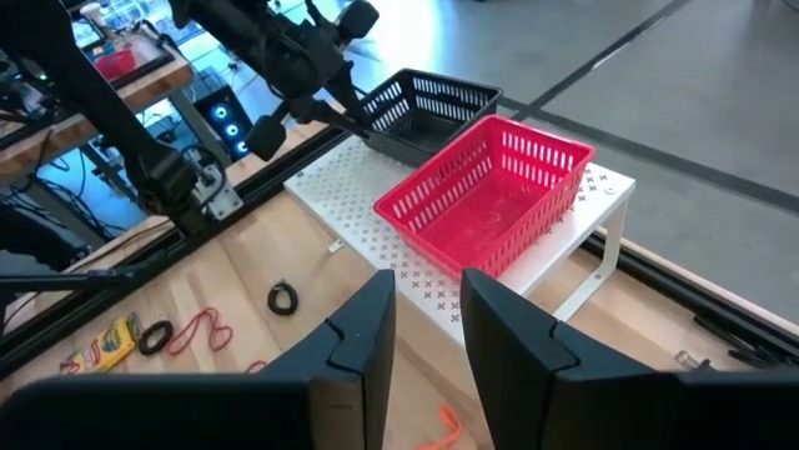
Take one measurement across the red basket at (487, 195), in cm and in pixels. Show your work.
True span ~ 11.5 cm
Opposite edges: (450, 144), (538, 238)
Span in pixels = sqrt((538 - 450)**2 + (238 - 144)**2) = 129 px
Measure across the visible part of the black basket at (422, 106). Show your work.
True span ~ 12.7 cm
Opposite edges: (370, 146), (461, 81)
Span in pixels = sqrt((461 - 370)**2 + (146 - 81)**2) = 112 px
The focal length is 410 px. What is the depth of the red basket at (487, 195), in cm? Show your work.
Depth = focal length * true span / span in pixels = 410 * 11.5 / 129 = 36.6 cm
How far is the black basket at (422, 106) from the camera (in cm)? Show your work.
Depth = focal length * true span / span in pixels = 410 * 12.7 / 112 = 46.5 cm
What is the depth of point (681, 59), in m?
2.066
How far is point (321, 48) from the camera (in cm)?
36.1
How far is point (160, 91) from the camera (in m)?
1.431
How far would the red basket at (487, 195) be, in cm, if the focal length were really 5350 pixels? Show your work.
Depth = focal length * true span / span in pixels = 5350 * 11.5 / 129 = 476.9 cm
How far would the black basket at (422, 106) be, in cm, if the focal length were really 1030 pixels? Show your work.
Depth = focal length * true span / span in pixels = 1030 * 12.7 / 112 = 116.8 cm
